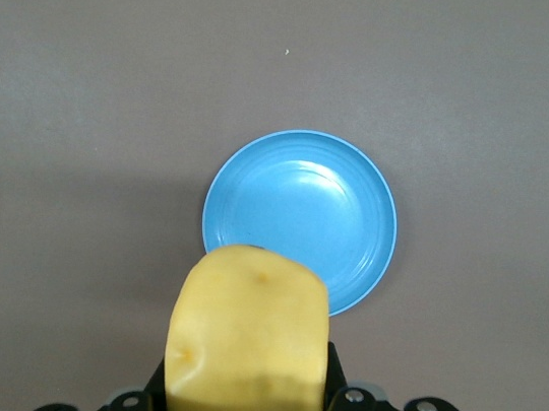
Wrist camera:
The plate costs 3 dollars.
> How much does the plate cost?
The plate costs 3 dollars.
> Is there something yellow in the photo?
Yes, there is a large yellow object.
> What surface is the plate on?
It is on a plain grayish-brown surface.
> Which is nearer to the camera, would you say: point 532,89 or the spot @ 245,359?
the spot @ 245,359
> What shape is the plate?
Round, like a circle.
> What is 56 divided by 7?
56 divided by 7 is 8.
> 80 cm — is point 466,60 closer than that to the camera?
yes
